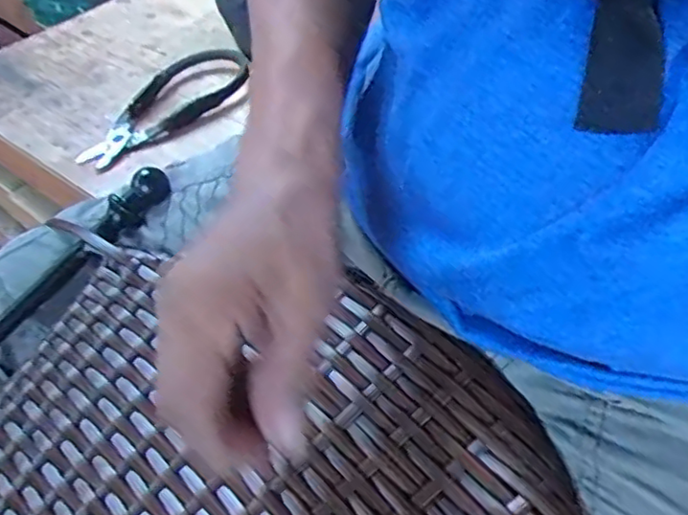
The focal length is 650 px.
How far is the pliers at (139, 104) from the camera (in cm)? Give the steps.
Edge pixels: (75, 163), (244, 54)
Physical size across the line of sight ≈ 21.7 cm
Size in pixels = √((244 − 75)² + (163 − 54)²) = 201 px
Depth = focal length × physical size ÷ size in pixels = 650 × 21.7 ÷ 201 = 70.2 cm
